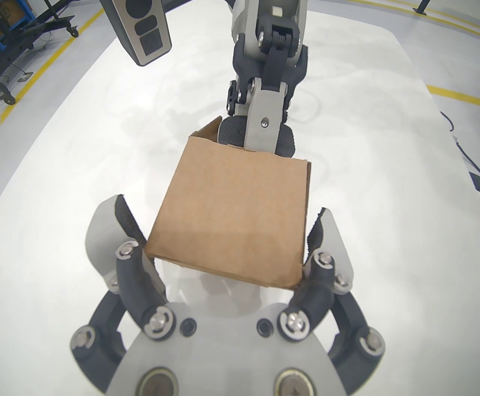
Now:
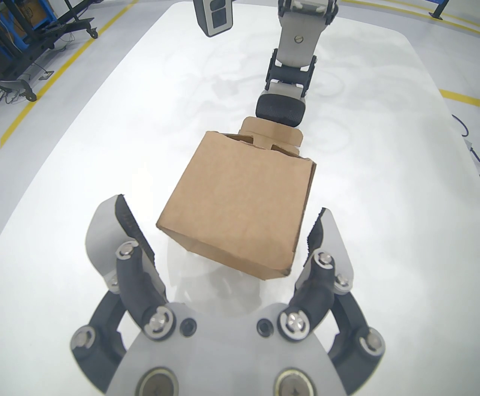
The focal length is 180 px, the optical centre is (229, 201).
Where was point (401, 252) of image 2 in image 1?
[393, 268]
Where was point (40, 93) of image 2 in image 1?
[19, 96]
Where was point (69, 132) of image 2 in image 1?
[35, 145]
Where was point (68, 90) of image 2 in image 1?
[48, 91]
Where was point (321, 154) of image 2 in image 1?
hidden
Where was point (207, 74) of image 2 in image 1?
[185, 76]
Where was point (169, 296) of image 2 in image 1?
hidden
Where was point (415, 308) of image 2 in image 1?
[408, 327]
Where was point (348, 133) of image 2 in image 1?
[335, 139]
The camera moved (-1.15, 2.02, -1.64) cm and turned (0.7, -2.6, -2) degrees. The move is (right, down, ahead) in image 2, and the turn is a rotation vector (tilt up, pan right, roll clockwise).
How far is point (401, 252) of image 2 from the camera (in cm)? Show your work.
Match in image 1: (393, 268)
Lens distortion: too large to triangulate
Depth ~ 17.2 cm
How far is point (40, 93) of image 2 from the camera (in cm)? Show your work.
Match in image 1: (19, 96)
Lens distortion: too large to triangulate
Depth ~ 133.9 cm
